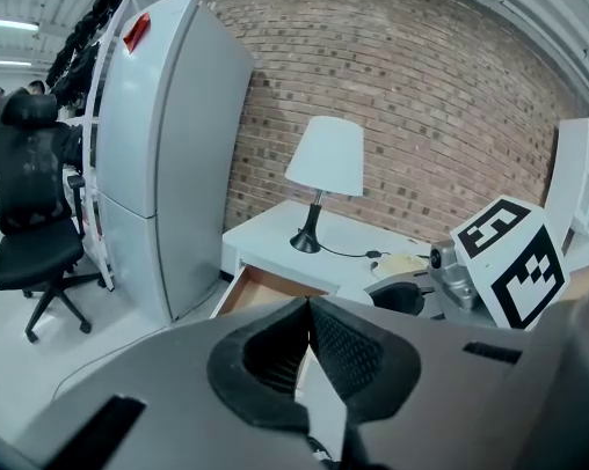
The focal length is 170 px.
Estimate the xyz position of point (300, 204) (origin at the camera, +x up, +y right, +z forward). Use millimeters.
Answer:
(176, 36, 987)

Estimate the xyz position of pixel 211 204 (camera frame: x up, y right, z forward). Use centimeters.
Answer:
(16.8, -47.4, 94.1)

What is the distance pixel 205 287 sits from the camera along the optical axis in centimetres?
117.2

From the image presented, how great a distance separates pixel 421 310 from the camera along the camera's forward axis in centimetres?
11.3

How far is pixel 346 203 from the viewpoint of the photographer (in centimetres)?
94.9

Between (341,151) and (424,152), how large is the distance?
749mm

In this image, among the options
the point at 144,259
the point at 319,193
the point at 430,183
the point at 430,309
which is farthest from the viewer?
the point at 430,183

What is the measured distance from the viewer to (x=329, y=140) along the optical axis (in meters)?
0.36

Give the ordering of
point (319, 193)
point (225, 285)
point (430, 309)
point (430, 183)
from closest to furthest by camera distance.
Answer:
point (430, 309), point (319, 193), point (430, 183), point (225, 285)

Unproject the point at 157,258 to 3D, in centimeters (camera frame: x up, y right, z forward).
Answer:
(-11.7, -59.8, 66.6)

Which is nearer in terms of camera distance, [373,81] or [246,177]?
[373,81]

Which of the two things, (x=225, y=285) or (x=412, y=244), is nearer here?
(x=412, y=244)

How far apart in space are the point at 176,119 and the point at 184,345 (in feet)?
2.47

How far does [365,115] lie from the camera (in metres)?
0.75

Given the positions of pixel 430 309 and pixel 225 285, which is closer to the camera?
pixel 430 309

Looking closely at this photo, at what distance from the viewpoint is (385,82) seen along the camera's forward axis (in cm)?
65.1

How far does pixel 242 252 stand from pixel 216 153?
23.24 inches

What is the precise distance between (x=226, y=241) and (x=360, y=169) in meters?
0.40

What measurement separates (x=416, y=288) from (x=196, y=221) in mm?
962

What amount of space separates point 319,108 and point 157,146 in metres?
0.79

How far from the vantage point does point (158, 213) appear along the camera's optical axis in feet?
1.98

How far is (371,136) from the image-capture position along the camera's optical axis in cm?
78.3

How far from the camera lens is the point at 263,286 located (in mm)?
661
